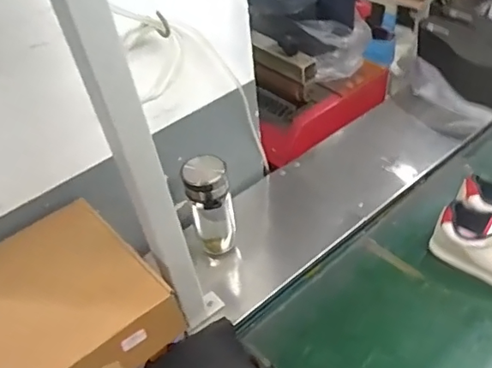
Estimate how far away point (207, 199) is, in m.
0.916
